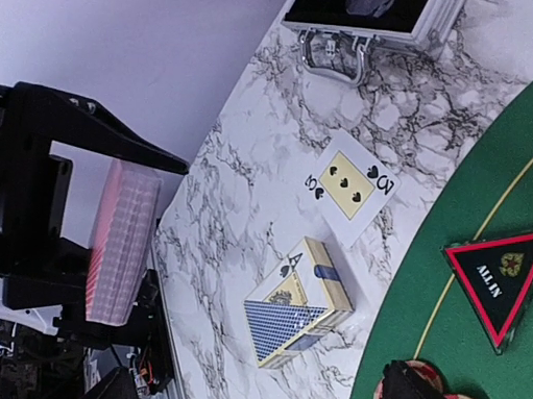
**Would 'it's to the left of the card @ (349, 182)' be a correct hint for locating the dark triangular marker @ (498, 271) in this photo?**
no

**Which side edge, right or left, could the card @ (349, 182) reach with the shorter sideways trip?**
right

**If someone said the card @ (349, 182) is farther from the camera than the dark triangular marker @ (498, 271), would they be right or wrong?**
right

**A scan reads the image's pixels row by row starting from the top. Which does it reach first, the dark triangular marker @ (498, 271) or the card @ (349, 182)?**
the card

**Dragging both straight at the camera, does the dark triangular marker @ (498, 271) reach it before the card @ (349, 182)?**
yes

